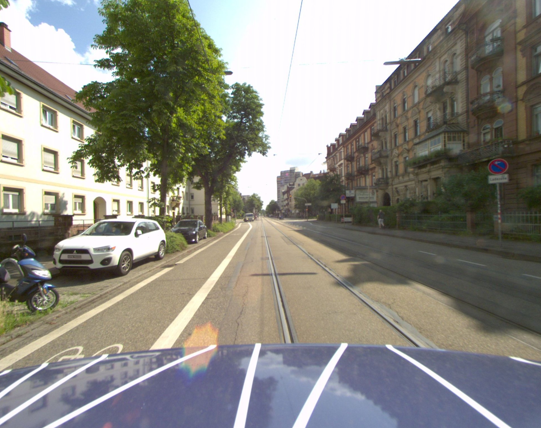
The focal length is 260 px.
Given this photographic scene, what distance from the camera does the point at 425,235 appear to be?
56.4 ft

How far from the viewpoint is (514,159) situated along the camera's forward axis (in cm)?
1817

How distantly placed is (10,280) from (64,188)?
17943 millimetres

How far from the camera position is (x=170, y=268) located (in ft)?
29.0

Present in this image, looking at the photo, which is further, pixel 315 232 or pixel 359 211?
pixel 359 211

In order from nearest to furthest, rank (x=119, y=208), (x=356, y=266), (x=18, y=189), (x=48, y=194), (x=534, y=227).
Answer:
1. (x=356, y=266)
2. (x=534, y=227)
3. (x=18, y=189)
4. (x=48, y=194)
5. (x=119, y=208)

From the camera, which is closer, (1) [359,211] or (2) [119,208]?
(2) [119,208]

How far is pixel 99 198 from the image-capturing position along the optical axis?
22670 mm

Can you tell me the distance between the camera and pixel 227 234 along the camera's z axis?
74.8 ft

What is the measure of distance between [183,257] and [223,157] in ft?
50.7

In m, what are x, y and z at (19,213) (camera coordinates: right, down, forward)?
(-15.38, -0.05, 14.87)

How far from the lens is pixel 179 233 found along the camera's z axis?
14.6 meters

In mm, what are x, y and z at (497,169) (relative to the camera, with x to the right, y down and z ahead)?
(8719, -1701, 10300)

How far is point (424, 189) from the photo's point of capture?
28.1m

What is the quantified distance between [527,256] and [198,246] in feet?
46.3

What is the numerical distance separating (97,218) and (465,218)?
2845 centimetres

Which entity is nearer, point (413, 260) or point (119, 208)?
point (413, 260)

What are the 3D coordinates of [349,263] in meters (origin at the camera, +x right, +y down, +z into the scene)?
(2.55, 1.62, 8.43)

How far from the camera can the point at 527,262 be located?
878 centimetres

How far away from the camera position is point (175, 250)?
1153 cm

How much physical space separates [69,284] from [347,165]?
5128 centimetres

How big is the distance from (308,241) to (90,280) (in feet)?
36.0

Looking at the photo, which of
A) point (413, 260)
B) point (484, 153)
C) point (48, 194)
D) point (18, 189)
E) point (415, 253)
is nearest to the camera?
point (413, 260)
